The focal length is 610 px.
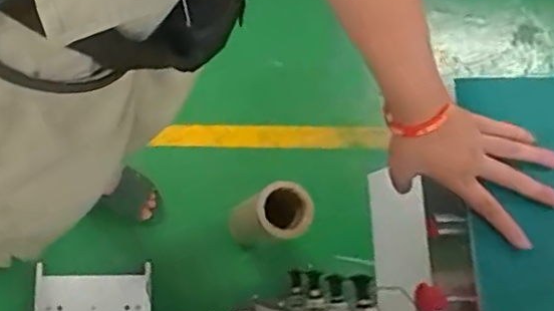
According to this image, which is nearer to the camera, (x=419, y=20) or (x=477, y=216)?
(x=419, y=20)

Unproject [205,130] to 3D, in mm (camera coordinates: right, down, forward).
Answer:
(-175, -58, 1447)

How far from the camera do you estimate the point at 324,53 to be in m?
1.37

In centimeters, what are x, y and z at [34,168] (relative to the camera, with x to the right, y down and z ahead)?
(-13.9, 0.8, 33.1)

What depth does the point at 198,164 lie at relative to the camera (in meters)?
1.48

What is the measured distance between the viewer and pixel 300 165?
144.6 centimetres

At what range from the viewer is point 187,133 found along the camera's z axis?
1.45 metres

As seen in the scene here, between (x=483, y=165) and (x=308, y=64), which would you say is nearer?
(x=483, y=165)

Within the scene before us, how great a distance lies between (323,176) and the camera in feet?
4.69

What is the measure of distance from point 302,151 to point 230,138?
0.17m

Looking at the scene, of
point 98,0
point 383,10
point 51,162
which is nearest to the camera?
point 98,0

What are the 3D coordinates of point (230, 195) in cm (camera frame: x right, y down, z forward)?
(-11.7, 9.3, 145.9)

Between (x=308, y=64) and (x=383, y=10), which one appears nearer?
(x=383, y=10)

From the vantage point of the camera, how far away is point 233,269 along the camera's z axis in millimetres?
1396

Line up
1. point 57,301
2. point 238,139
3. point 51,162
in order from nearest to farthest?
point 51,162 → point 57,301 → point 238,139

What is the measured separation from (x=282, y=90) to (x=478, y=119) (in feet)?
2.64

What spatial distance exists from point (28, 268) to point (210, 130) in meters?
0.52

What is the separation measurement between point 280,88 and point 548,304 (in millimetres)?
862

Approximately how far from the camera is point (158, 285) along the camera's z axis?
4.513ft

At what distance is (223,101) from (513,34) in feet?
2.31

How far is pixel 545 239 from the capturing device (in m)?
0.64

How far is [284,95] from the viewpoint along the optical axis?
1414mm

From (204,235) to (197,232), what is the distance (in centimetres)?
1.8
